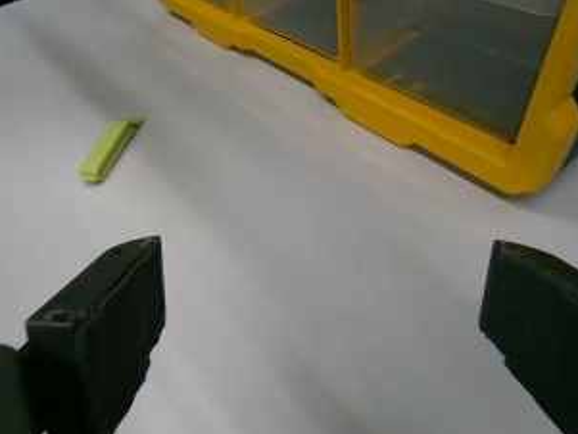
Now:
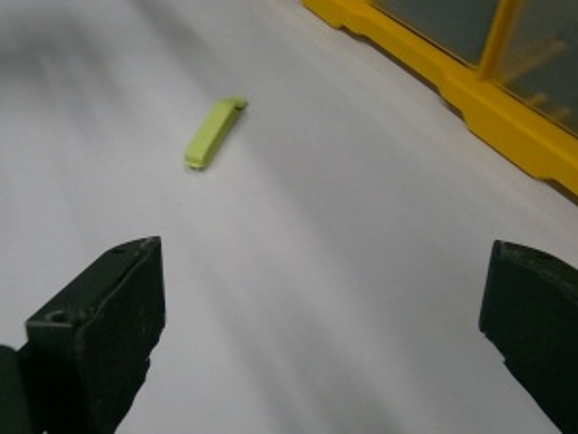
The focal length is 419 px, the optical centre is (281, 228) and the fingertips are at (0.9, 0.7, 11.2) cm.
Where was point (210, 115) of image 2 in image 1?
[105, 133]
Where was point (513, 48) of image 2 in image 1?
[367, 39]
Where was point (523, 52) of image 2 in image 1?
[378, 41]
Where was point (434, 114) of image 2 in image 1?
[315, 107]
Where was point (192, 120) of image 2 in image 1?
[87, 139]
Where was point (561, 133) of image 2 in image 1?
[416, 103]
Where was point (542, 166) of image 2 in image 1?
[405, 134]
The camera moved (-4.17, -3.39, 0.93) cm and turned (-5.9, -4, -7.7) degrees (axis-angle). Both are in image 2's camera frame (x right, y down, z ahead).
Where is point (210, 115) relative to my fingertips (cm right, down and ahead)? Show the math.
In image 1: (105, 133)
Lens distortion: small
Without the rotation = (105, 133) rotated by (5.9, 4, 7.7) degrees = (151, 68)
Shift in x = 151 - 210 = -59 px
Pixels from centre = 151 - 281 = -130 px
Depth = (focal length · move right - pixels from centre · move ahead) / shift = (419 · (-4.17) - (-130) · 0.93) / (-59) = (-1747.23 - (-120.9)) / (-59) = -1626.33 / (-59) = 27.6 cm
Right of the camera = (x - centre x) · depth / focal length = (210 - 281) · 27.6 / 419 = -4.7 cm
Down from the camera = (y - centre y) · depth / focal length = (115 - 228) · 27.6 / 419 = -7.4 cm
Offset = (right, down, depth) - fingertips = (-4.7, -7.4, 27.6) - (0.9, 0.7, 11.2) = (-5.6, -8.1, 16.4) cm
Would the fingertips close on that exact spot? no
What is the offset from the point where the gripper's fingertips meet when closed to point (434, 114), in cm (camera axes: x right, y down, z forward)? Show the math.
In image 1: (315, 107)
Lens distortion: small
Without the rotation = (315, 107) rotated by (5.9, 4, 7.7) degrees = (366, 65)
Shift in x = 366 - 434 = -68 px
Pixels from centre = 366 - 281 = 85 px
Depth = (focal length · move right - pixels from centre · move ahead) / shift = (419 · (-4.17) - 85 · 0.93) / (-68) = (-1747.23 - 79.05) / (-68) = -1826.28 / (-68) = 26.9 cm
Right of the camera = (x - centre x) · depth / focal length = (434 - 281) · 26.9 / 419 = 9.8 cm
Down from the camera = (y - centre y) · depth / focal length = (114 - 228) · 26.9 / 419 = -7.3 cm
Offset = (right, down, depth) - fingertips = (9.8, -7.3, 26.9) - (0.9, 0.7, 11.2) = (8.9, -8.0, 15.7) cm
Would the fingertips close on that exact spot? no
